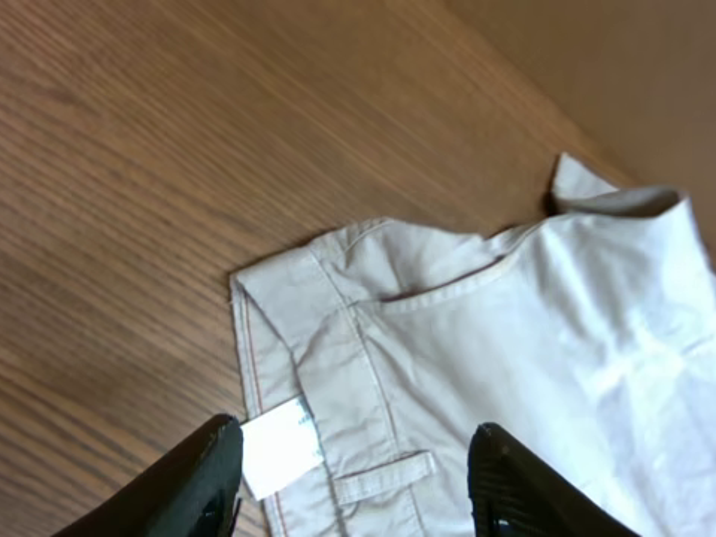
Camera-to-point at [321, 457] range?
approx. 260 millimetres
Which is closer: the point at [21, 233], the point at [367, 406]?
the point at [21, 233]
Please determine how far apart the point at [367, 406] and the point at [321, 457] are.
approx. 38 millimetres
Compute the depth of the point at [330, 140] in camera coordinates.
approx. 313 millimetres
